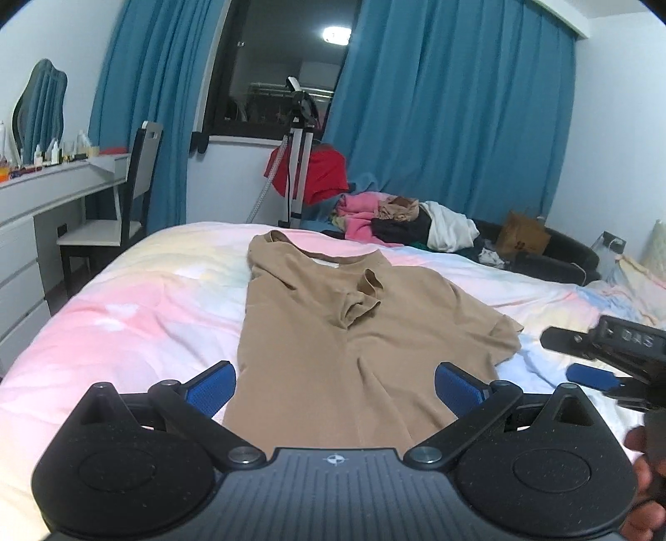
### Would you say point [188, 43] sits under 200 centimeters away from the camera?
yes

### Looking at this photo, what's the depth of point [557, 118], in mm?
approx. 1470 millimeters

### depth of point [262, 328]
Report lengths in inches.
approx. 15 inches

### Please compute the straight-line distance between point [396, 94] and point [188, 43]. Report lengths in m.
approx. 1.21 meters

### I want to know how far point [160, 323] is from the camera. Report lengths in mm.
approx. 355 millimeters

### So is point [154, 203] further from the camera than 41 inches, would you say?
yes

